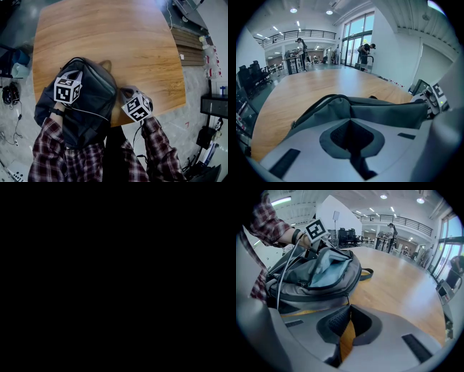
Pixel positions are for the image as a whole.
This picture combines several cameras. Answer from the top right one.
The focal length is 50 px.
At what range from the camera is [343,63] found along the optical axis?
4859 millimetres

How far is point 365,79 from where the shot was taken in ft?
1.530

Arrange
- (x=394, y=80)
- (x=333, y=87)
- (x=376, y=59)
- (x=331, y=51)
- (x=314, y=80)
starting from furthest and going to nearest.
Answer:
(x=331, y=51) > (x=376, y=59) > (x=394, y=80) > (x=314, y=80) > (x=333, y=87)

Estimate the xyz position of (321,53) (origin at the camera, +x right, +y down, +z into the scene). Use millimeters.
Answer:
(-3565, -4790, 5421)

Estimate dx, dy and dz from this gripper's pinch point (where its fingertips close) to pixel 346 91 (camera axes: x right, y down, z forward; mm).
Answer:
(-22, -55, 162)

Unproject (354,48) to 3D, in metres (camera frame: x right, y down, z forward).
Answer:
(0.361, -3.376, 3.479)

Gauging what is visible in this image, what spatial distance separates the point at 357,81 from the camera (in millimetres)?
408

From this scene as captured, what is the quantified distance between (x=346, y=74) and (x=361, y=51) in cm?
228.6

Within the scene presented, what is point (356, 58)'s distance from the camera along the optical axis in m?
3.655

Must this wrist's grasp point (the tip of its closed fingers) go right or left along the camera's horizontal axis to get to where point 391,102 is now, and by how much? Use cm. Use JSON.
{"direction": "right", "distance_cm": 20.6}

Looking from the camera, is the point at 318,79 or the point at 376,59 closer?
the point at 318,79

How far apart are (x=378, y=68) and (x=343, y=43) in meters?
4.380

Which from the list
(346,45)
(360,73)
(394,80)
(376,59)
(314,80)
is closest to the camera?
(314,80)

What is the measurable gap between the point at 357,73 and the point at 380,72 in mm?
2332

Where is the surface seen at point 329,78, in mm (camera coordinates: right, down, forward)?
(-156, -102, 391)

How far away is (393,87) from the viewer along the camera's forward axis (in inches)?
16.19

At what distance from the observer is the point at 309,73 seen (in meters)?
0.455

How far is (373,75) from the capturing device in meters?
2.256

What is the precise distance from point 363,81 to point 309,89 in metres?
0.378

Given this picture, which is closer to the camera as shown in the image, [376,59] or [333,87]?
[333,87]

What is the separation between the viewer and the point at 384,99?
245 millimetres

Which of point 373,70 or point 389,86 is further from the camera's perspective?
point 373,70

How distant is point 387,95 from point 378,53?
113.45 inches

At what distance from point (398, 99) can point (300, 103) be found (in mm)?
494

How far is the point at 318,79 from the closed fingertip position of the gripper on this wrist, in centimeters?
37.1

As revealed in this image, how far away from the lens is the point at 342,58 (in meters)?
4.842
